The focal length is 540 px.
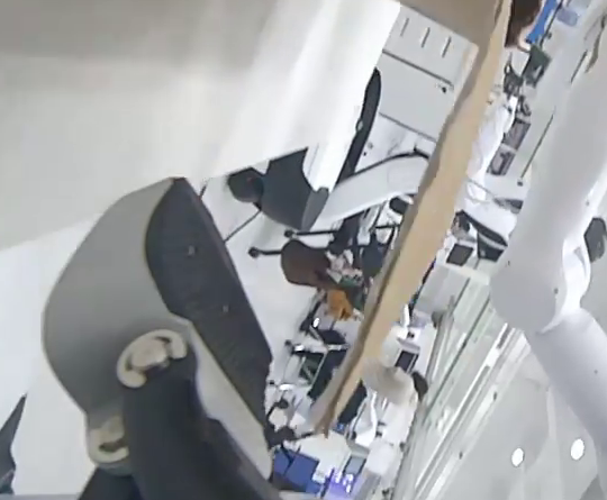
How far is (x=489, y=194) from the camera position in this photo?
1888 mm

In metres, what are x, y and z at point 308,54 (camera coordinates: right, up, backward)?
(0.002, 0.187, -0.520)

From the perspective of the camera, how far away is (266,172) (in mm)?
2002

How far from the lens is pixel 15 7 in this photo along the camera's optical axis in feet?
0.731

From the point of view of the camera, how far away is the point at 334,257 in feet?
9.364

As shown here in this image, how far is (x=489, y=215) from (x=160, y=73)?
1.696 meters

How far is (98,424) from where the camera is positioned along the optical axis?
0.300 ft

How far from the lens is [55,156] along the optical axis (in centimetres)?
28.9

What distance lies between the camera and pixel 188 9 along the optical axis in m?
0.318

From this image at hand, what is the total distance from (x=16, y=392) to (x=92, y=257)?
95.5 centimetres

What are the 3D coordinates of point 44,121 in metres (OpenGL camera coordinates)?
(-0.113, 0.058, -0.271)

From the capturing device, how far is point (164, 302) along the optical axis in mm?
94

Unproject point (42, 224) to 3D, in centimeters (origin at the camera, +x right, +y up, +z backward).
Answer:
(-12.6, 1.4, -30.8)

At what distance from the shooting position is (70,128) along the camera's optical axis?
28.8 centimetres

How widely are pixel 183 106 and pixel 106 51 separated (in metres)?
0.092
